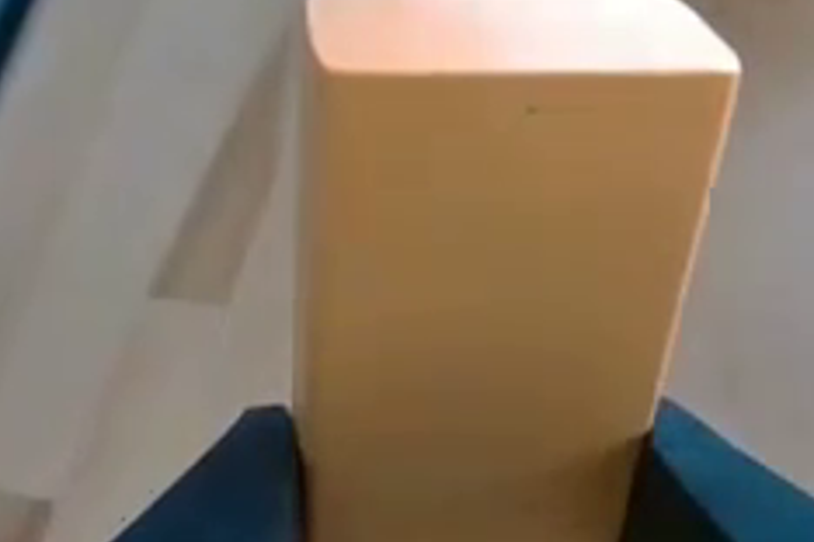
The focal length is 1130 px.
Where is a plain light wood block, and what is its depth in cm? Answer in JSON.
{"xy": [516, 112], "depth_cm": 8.0}
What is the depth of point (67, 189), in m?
0.40
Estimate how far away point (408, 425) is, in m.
0.09
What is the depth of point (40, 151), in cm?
41.8
